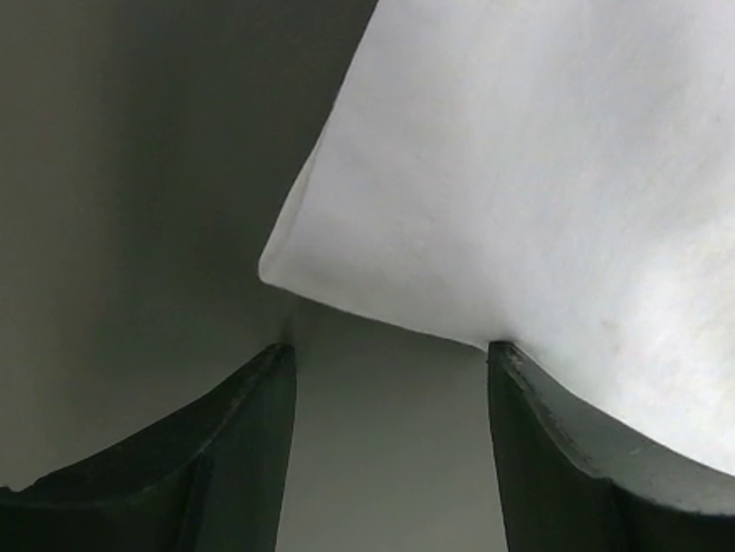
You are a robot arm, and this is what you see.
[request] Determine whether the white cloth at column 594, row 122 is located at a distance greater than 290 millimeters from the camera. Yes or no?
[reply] No.
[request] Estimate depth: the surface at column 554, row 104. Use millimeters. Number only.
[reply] 131
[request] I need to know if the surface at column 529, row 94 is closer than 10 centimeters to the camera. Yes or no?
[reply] No.
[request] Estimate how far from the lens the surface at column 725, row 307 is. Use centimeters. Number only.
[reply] 15.1
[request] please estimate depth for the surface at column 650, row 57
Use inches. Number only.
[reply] 5.1
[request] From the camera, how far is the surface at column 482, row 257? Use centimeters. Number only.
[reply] 14.3
